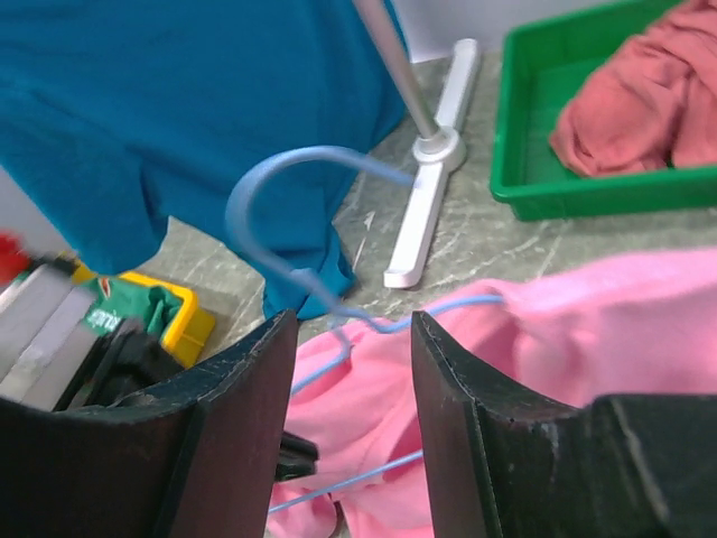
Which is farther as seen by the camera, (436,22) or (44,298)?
(436,22)

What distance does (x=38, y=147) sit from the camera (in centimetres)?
33.4

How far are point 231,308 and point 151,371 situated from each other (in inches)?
14.14

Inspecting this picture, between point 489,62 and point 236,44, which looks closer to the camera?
point 236,44

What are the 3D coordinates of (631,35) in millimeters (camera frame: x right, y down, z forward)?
(287, -251, 473)

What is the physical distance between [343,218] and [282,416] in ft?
1.459

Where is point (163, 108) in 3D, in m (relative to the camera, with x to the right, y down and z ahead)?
(-0.184, -0.143, 0.393)

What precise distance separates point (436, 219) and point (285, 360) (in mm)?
382

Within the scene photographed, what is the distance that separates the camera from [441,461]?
8.7cm

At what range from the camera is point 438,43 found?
630mm

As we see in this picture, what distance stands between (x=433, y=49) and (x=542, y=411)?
672mm

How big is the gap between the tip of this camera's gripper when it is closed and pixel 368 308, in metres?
0.327

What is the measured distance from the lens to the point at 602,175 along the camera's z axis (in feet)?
1.316

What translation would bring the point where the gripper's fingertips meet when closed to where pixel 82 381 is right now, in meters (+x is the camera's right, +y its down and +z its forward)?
(-0.123, 0.033, 0.046)

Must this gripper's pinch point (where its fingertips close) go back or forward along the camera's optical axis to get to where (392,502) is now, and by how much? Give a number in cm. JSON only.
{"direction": "forward", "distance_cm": 17.2}

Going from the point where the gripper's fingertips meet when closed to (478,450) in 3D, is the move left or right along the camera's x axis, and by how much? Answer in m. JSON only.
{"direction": "right", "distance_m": 0.020}

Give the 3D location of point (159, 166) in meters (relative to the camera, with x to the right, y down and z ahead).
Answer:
(-0.188, -0.091, 0.396)

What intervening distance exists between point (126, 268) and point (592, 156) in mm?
466

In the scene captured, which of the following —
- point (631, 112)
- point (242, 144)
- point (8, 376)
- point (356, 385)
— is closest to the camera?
point (8, 376)

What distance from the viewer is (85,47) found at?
0.342 m

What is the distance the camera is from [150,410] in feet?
0.211

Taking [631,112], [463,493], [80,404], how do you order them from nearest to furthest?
[463,493] → [80,404] → [631,112]

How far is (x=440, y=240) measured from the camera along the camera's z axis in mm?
477

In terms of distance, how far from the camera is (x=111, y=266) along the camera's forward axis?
0.415m

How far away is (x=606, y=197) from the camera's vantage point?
1.244 ft

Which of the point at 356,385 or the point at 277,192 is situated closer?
the point at 356,385

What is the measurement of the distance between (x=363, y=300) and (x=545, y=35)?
36.4cm
